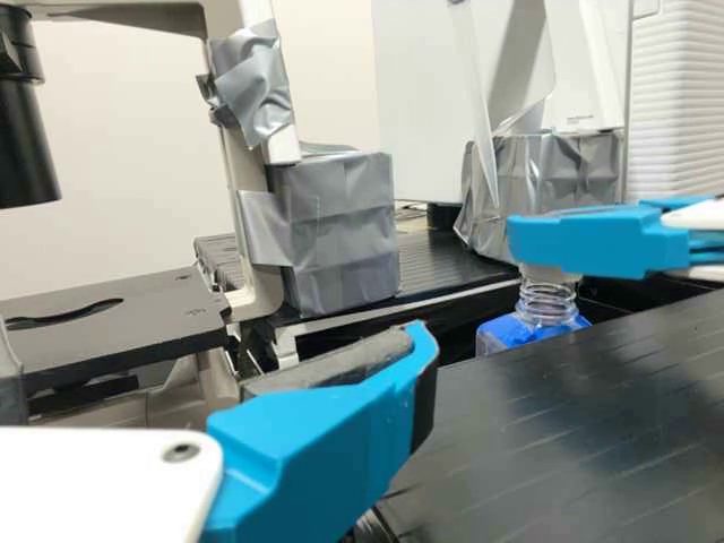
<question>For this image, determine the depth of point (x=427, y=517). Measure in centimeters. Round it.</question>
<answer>17 centimeters.</answer>
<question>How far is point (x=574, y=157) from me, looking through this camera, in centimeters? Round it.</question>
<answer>41 centimeters.</answer>
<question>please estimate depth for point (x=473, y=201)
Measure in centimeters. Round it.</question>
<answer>51 centimeters.</answer>
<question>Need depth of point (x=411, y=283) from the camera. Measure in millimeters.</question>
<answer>443 millimeters.</answer>
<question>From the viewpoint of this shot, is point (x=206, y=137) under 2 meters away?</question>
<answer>Yes.</answer>
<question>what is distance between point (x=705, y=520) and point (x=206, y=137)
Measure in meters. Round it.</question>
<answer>1.05 meters.</answer>
